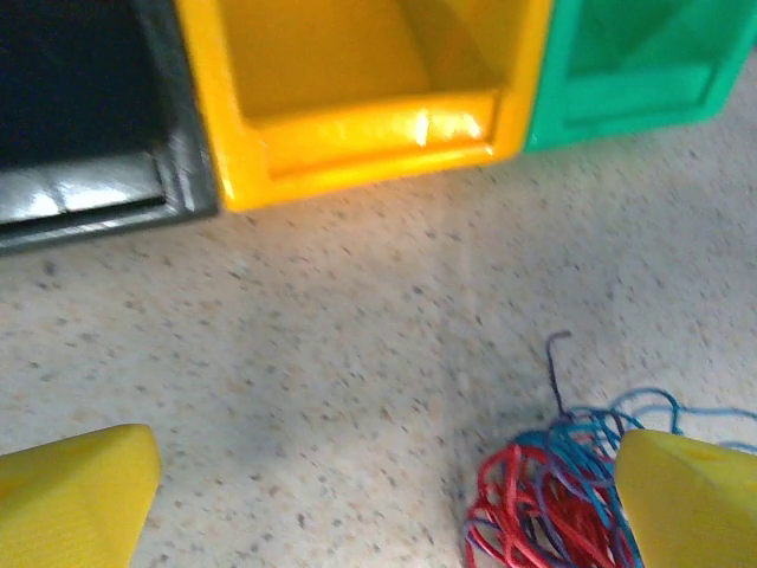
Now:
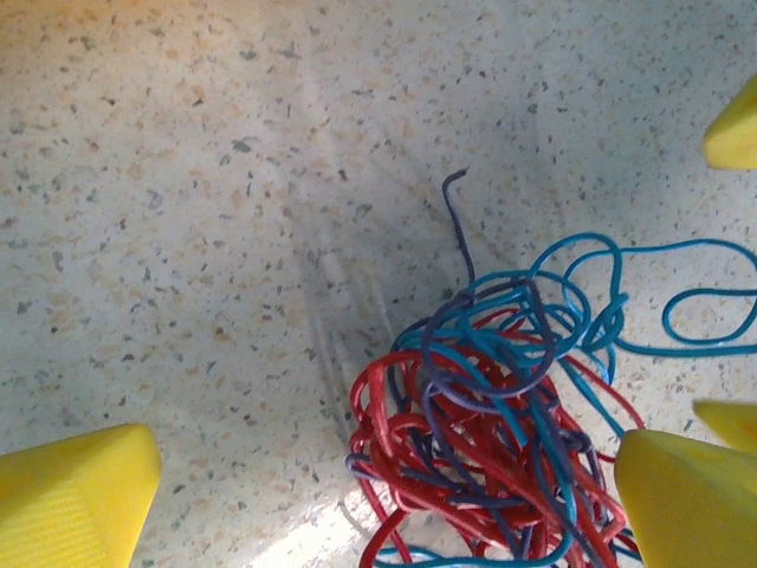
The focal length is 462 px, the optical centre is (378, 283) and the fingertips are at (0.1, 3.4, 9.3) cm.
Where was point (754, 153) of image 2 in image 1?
out of view
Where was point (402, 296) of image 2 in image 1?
[508, 412]
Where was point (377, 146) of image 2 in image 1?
[502, 304]
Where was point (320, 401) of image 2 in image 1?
[442, 479]
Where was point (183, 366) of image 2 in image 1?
[357, 431]
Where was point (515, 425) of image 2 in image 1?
[602, 514]
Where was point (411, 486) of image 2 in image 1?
[527, 547]
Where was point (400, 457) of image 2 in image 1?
[519, 523]
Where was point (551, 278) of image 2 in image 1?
[626, 418]
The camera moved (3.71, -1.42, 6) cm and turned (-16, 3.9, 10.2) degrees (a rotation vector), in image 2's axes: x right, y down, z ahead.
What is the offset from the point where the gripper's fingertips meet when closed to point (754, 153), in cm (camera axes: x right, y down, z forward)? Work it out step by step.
In image 1: out of view, so can't triangulate
Depth by eye ~ 12.7 cm
Right of the camera ~ 10.5 cm
Down from the camera ~ -3.6 cm
From the fingertips = (right, down, depth) - fingertips = (10.5, -3.6, 12.7) - (0.1, 3.4, 9.3) = (10.4, -7.0, 3.4) cm
If I closed now, would that point be between the fingertips? no
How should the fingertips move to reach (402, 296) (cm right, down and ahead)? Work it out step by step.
In image 1: (508, 412)
Lens distortion: small
Corrected for the turn = (508, 412) rotated by (16, -3.9, -10.2) degrees = (480, 258)
Shift in x = 480 - 402 = 78 px
Pixels from centre = 480 - 378 = 102 px
Depth = (focal length * move right - pixels from centre * move ahead) / shift = (462 * 3.71 - 102 * 6) / 78 = (1714.02 - 612) / 78 = 1102.02 / 78 = 14.1 cm
Right of the camera = (x - centre x) * depth / focal length = (402 - 378) * 14.1 / 462 = 0.7 cm
Down from the camera = (y - centre y) * depth / focal length = (296 - 283) * 14.1 / 462 = 0.4 cm
From the fingertips = (right, down, depth) - fingertips = (0.7, 0.4, 14.1) - (0.1, 3.4, 9.3) = (0.6, -3.0, 4.8) cm
If I closed now, would that point be between the fingertips? no
